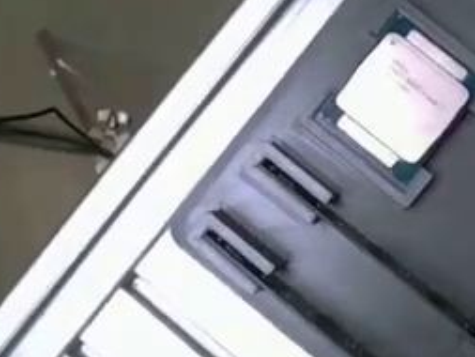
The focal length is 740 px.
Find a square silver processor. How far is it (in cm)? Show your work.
Pixel: (400, 94)
Opposite edges: (361, 66), (445, 132)
Apparent size = sqrt((445 - 361)^2 + (132 - 66)^2) = 107 px
Real size ≈ 4.2 cm
Depth = focal length * real size / apparent size = 740 * 4.2 / 107 = 29.0 cm
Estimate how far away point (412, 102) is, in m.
0.292
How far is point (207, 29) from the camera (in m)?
1.176
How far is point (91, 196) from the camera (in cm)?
32.3
